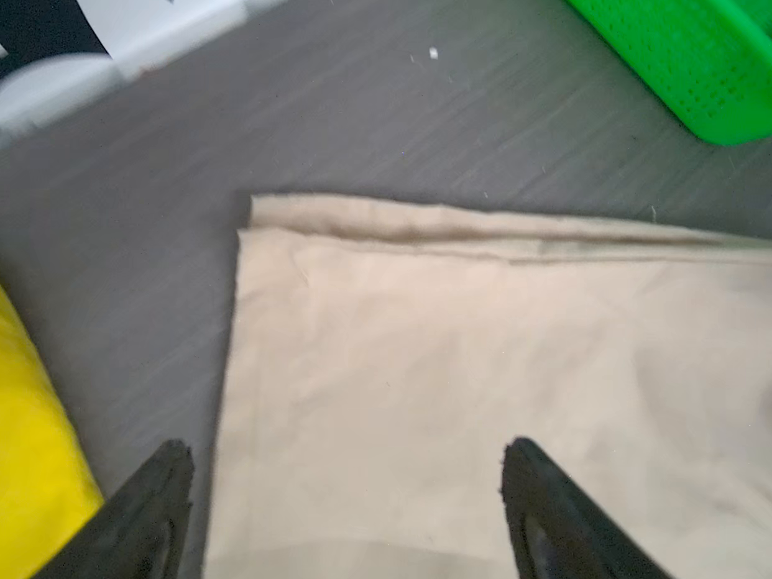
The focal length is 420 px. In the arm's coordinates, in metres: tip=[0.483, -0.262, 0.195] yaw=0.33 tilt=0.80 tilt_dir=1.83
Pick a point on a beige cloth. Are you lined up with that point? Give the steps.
Beige cloth: pixel (707, 369)
Where the gripper would land, going straight down: (316, 415)
Offset right in the image ≈ 0.268 m
Offset up in the image ≈ 0.024 m
Image right, in the arm's axes = (cos(yaw), sin(yaw)) = (cos(0.33), sin(0.33)) = (0.946, 0.324)
Image up, in the arm's axes = (-sin(yaw), cos(yaw)) = (-0.324, 0.946)
Move = offset right · image right + offset up · image up = 0.268 · (0.946, 0.324) + 0.024 · (-0.324, 0.946) = (0.246, 0.110) m
Target = tip + move = (0.483, -0.262) + (0.246, 0.110) = (0.729, -0.152) m
Distance to move = √(0.246² + 0.110²) = 0.269 m
Lined up (within 0.02 m)? 0.269 ≥ 0.02, so no
